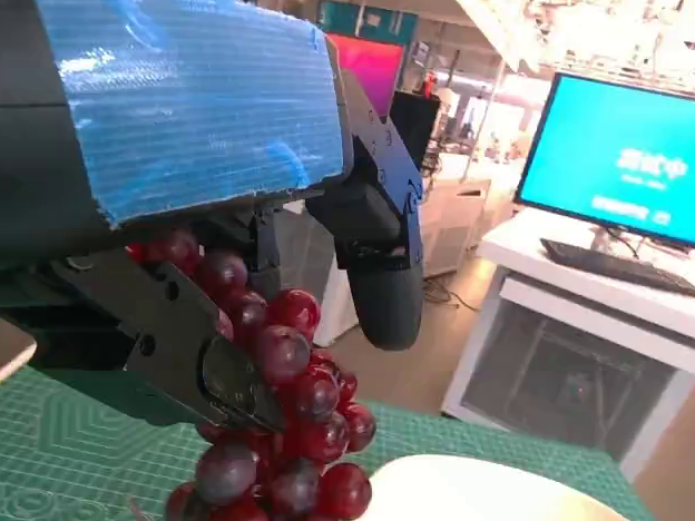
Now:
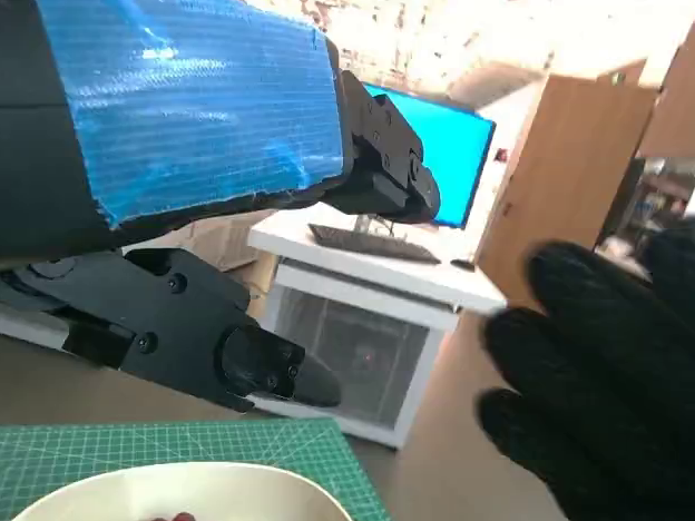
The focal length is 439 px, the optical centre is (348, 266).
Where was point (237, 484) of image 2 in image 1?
[541, 500]
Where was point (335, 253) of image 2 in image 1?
[573, 272]
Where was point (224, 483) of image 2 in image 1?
[528, 495]
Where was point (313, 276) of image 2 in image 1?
[544, 294]
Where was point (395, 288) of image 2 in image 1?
[643, 319]
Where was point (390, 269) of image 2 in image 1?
[639, 297]
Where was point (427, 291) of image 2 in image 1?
[687, 327]
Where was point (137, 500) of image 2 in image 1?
[452, 488]
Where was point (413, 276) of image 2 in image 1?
[670, 308]
